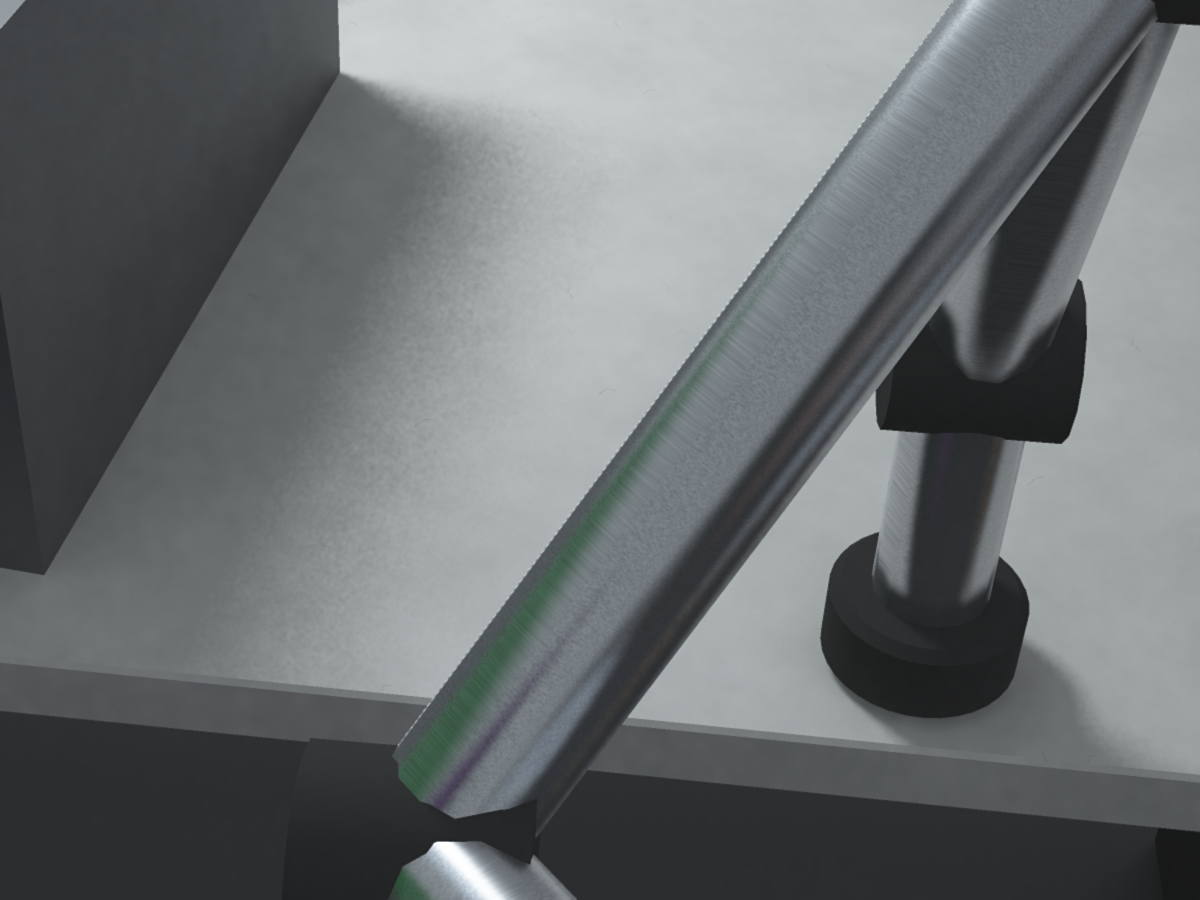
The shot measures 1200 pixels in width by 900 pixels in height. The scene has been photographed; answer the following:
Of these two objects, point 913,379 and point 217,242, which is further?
point 217,242

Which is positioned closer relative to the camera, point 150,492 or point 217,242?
point 150,492

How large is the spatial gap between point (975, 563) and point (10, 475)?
13.93 inches

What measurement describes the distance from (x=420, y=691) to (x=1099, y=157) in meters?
0.330

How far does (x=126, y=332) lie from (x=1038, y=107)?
0.464m

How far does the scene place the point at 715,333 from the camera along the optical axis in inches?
21.24

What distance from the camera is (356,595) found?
82.7cm

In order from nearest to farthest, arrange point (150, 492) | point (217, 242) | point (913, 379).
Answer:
point (913, 379) → point (150, 492) → point (217, 242)

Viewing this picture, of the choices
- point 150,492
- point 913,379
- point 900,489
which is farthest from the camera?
point 150,492

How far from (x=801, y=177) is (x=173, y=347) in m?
0.331

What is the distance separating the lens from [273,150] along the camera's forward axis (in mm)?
1036

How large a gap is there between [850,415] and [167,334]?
1.508 feet

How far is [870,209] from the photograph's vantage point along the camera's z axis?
0.523 metres

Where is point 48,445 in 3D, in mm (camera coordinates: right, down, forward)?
(-207, -2, 810)

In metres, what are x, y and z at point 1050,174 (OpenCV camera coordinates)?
(0.125, -0.077, 0.598)

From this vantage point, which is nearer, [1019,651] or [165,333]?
[1019,651]

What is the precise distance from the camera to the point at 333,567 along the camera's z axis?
83.8cm

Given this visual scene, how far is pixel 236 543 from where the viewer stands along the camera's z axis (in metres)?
0.846

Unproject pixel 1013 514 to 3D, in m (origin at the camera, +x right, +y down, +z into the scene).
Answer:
(0.170, 0.026, 0.883)

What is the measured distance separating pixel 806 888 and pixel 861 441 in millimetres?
860

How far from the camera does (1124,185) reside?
1.084 metres

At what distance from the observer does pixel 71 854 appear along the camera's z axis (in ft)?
5.540

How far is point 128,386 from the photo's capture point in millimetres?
887
